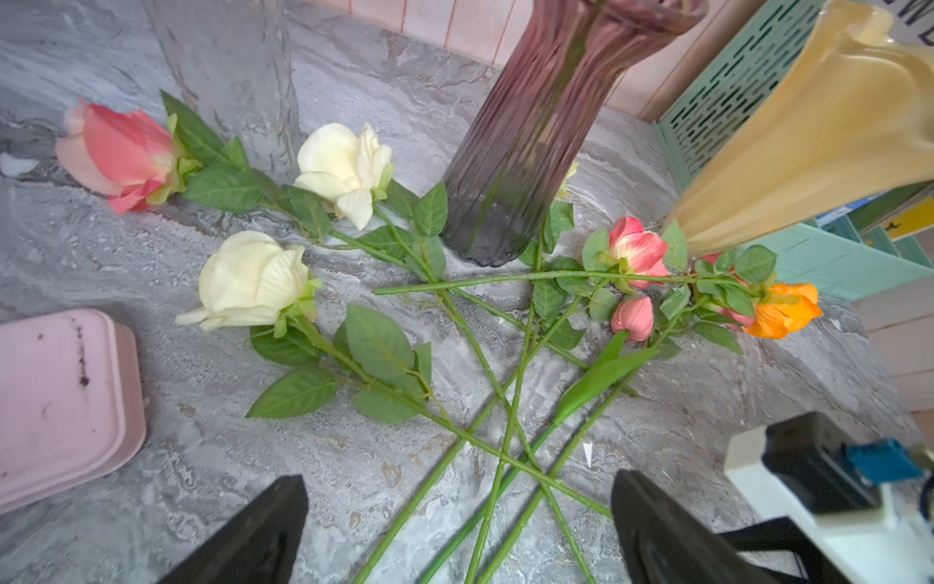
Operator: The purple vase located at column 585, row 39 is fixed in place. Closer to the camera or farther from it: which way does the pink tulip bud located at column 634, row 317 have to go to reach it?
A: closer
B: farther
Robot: A: closer
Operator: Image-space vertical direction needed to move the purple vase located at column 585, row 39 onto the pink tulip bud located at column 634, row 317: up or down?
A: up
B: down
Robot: B: down
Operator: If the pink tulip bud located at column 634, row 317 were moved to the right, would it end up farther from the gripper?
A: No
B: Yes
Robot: B: Yes
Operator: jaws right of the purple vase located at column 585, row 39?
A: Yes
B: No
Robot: B: No
